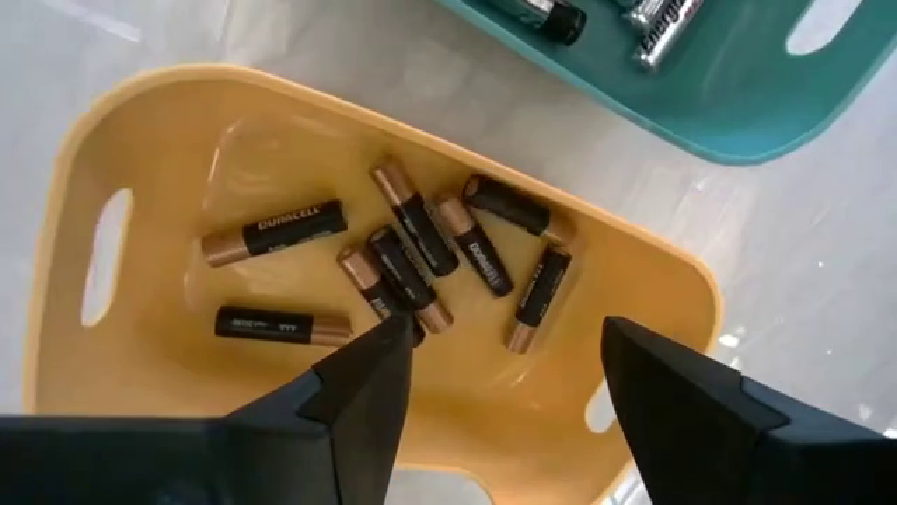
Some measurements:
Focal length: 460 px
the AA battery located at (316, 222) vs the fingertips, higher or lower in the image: higher
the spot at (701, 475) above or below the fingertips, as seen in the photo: below
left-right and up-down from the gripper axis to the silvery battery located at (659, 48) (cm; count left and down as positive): (-5.1, -6.8)
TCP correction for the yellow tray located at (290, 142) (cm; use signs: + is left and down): (+5.9, -4.1)
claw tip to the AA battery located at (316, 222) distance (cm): 6.9
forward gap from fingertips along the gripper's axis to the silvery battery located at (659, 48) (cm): 4.9
